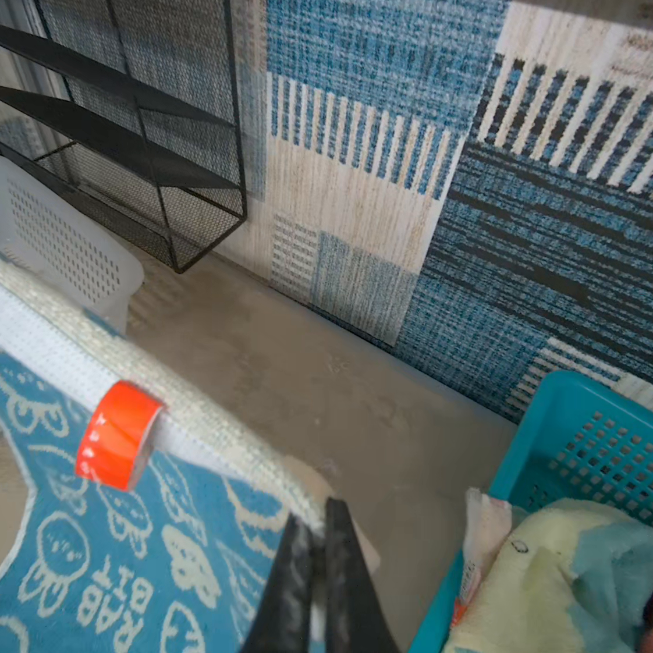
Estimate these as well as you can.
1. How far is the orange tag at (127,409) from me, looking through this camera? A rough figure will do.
11 centimeters
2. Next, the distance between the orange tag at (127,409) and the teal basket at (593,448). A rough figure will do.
41 centimeters
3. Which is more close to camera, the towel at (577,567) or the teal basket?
the towel
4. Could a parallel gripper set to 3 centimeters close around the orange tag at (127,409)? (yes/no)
yes
